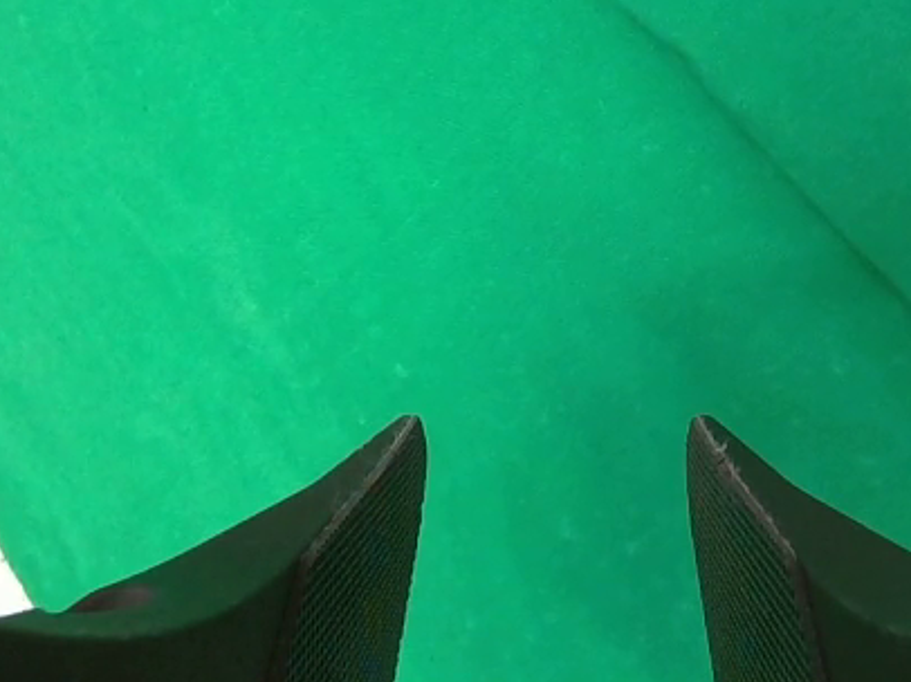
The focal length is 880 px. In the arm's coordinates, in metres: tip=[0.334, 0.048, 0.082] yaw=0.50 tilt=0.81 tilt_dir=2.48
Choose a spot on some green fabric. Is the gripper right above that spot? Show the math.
Green fabric: pixel (557, 117)
Spot straight below the gripper: (666, 365)
Offset right in the image ≈ -0.027 m
Offset up in the image ≈ 0.059 m
Image right, in the arm's axes = (cos(yaw), sin(yaw)) = (cos(0.50), sin(0.50)) = (0.878, 0.479)
Image up, in the arm's axes = (-sin(yaw), cos(yaw)) = (-0.479, 0.878)
Move = offset right · image right + offset up · image up = -0.027 · (0.878, 0.479) + 0.059 · (-0.479, 0.878) = (-0.052, 0.039) m
Goal = tip + move = (0.334, 0.048) + (-0.052, 0.039) = (0.282, 0.087) m
Length of the move = √((-0.052)² + 0.039²) = 0.065 m
Lined up (within 0.02 m)? 0.065 ≥ 0.02, so no
